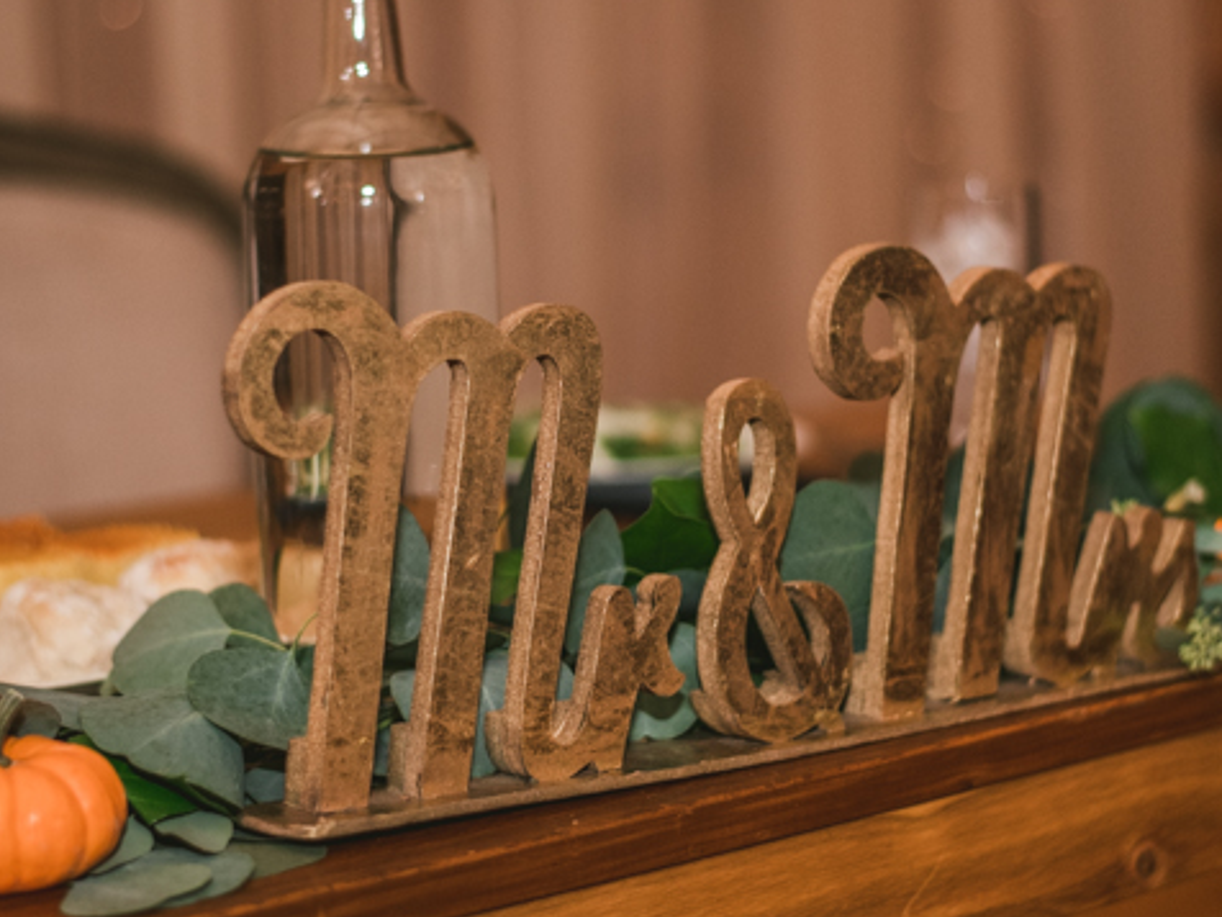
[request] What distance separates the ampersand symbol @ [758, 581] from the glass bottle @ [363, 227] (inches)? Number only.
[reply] 8.5
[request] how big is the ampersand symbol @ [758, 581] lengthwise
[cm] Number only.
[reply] 11.9
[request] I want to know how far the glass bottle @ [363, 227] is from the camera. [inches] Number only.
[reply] 35.8
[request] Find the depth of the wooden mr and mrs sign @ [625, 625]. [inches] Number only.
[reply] 30.9
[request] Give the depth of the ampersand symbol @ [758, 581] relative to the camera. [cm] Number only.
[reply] 80.6
